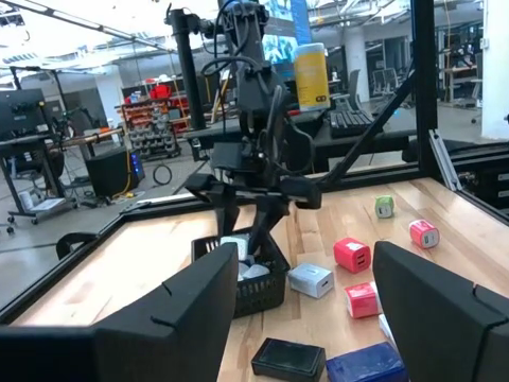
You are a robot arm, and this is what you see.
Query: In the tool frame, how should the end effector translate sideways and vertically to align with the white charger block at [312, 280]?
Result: right: 3.2cm and down: 18.5cm
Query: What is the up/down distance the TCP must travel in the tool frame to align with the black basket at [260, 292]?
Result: down: 18.3cm
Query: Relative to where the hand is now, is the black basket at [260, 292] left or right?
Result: left
